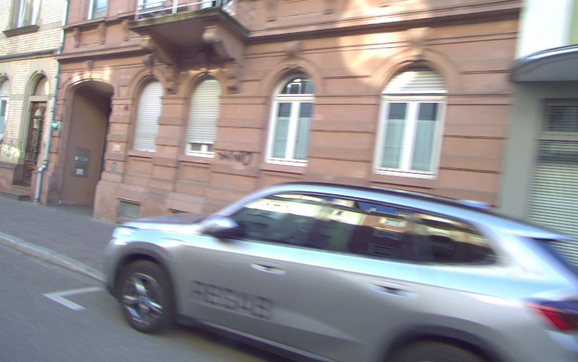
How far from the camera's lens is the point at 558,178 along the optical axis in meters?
5.62

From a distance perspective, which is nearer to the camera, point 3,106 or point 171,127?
point 171,127

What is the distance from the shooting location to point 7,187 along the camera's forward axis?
11.8 meters

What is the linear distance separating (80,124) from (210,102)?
18.7 feet

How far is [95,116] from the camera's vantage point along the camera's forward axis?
11.9 m

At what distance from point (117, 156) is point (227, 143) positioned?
3.57m

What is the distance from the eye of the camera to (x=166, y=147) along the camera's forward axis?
8.66 metres

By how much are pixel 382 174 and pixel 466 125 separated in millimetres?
1493

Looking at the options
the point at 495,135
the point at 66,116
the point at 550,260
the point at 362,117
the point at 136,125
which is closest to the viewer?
the point at 550,260

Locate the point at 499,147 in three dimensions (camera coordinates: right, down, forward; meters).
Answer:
(3.06, -0.47, 5.59)

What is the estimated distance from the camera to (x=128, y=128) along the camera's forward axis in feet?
30.7

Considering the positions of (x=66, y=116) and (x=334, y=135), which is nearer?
(x=334, y=135)

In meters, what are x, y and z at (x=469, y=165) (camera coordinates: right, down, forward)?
(2.70, -0.21, 5.73)

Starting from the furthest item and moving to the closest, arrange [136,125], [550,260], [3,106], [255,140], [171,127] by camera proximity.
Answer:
1. [3,106]
2. [136,125]
3. [171,127]
4. [255,140]
5. [550,260]

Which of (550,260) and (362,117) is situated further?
(362,117)

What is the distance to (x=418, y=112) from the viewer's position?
6.45m

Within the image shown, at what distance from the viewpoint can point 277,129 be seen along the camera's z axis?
7773mm

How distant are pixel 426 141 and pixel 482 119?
0.91 meters

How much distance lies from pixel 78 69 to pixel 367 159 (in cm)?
895

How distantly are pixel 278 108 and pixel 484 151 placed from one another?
12.7ft

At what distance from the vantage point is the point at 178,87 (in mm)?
8597

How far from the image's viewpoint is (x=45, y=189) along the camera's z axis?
1062 cm

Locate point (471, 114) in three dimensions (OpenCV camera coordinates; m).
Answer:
(2.74, -0.96, 5.79)
